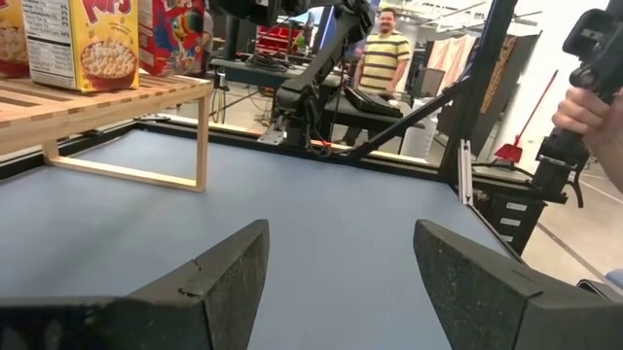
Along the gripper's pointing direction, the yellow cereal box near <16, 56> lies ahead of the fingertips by 6.8 in.
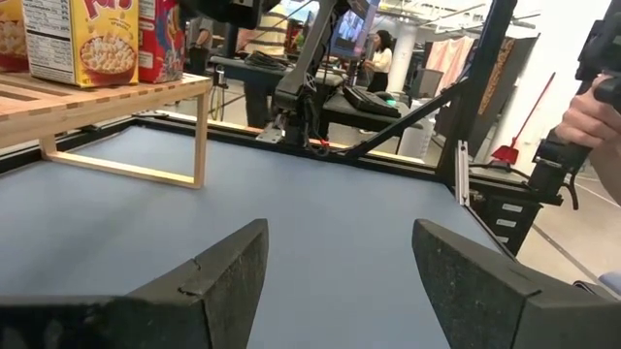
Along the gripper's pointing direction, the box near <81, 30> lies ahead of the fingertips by 6.0 in.
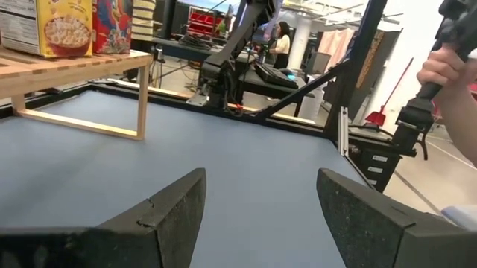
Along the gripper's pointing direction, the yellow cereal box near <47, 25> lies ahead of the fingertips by 5.8 in.
